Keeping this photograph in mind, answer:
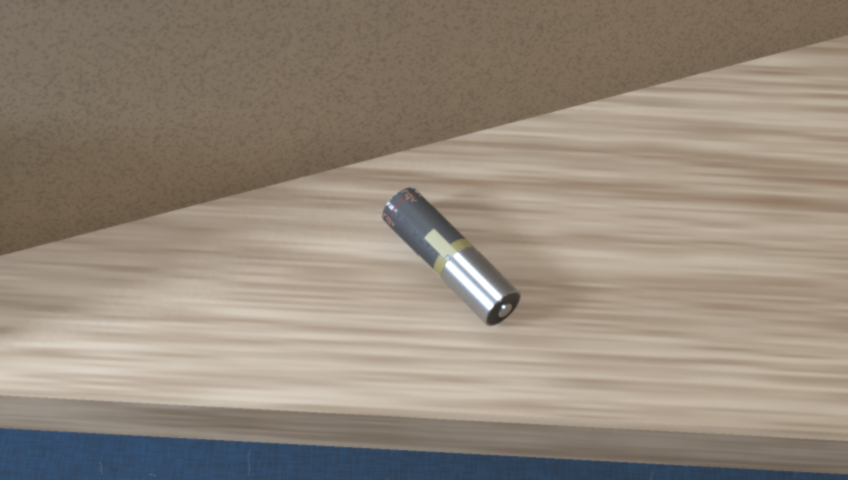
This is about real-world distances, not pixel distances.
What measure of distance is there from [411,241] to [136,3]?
0.148 metres

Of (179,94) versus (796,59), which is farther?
(796,59)

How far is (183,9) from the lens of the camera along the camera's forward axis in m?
0.582

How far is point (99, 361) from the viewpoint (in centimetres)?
62.8

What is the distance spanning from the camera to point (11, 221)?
642mm

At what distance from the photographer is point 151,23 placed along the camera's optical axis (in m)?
0.582

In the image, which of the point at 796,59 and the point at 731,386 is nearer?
the point at 731,386

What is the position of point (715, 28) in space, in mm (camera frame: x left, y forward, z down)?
(-124, 694, -90)

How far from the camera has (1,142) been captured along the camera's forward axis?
60.5cm

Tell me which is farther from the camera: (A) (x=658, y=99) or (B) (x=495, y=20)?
(A) (x=658, y=99)

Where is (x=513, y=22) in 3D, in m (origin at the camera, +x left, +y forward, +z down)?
(-0.035, 0.648, -0.086)

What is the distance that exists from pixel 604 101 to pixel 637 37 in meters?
0.037

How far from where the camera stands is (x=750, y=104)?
70.6 cm

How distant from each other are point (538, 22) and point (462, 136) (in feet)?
0.219

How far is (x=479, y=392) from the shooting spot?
621 mm

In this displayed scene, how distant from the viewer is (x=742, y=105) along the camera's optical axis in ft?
2.315

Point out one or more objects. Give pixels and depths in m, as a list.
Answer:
- battery (451, 256): 0.636 m

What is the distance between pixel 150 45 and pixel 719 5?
242 mm
